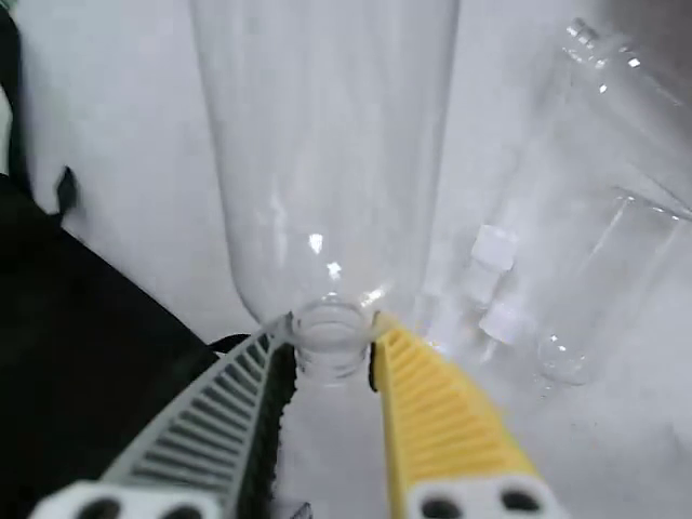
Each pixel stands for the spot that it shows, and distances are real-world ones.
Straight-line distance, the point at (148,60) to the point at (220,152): 76 millimeters.
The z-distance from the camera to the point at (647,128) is 229 millimeters.
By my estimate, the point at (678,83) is 221 millimeters from the camera.
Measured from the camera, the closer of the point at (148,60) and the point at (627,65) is the point at (627,65).
